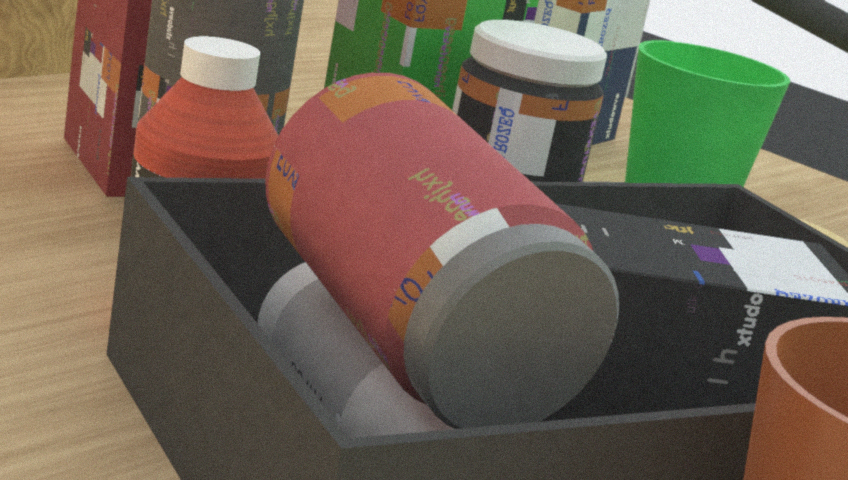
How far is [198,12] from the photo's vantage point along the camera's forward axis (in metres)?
0.625

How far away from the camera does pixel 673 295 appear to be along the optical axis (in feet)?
1.744

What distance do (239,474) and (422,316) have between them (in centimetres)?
7.9

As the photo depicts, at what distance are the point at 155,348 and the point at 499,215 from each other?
0.501 ft

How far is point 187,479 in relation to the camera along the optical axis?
48.4 cm

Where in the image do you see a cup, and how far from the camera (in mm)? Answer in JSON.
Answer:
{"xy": [699, 114], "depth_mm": 797}

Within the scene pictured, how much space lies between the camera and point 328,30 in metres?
1.159

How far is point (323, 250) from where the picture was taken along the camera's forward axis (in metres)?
0.469

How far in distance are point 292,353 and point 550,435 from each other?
0.143 m

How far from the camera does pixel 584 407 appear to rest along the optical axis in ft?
1.792

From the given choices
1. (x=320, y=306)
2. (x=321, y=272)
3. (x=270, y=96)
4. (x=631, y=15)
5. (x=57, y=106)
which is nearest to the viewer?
(x=321, y=272)

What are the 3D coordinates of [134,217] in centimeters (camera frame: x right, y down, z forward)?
(-10.8, -0.8, 53.2)

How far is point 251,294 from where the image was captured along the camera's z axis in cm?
57.9

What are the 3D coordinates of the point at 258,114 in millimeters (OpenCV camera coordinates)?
(-66, -50, 571)

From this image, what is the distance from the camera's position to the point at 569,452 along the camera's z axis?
418 mm

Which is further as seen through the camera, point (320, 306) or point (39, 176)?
point (39, 176)

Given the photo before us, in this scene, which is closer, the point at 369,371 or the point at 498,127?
the point at 369,371

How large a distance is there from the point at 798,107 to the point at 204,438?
488.6 centimetres
